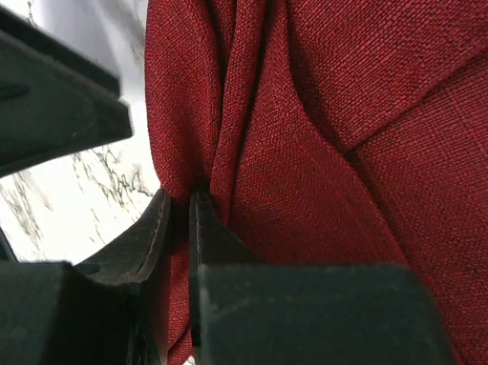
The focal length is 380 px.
The dark red napkin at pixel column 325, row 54 lies to the gripper's right.
